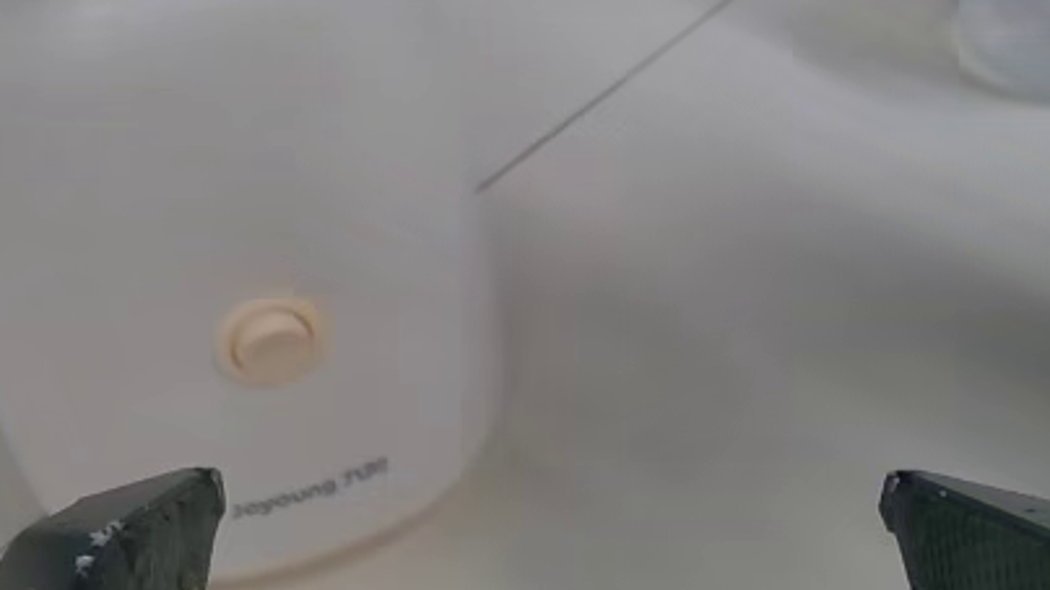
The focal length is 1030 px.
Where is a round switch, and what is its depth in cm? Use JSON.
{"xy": [271, 336], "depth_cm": 21.4}
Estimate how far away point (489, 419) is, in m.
0.285
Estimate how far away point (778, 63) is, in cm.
41.6
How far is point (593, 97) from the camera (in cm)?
40.6
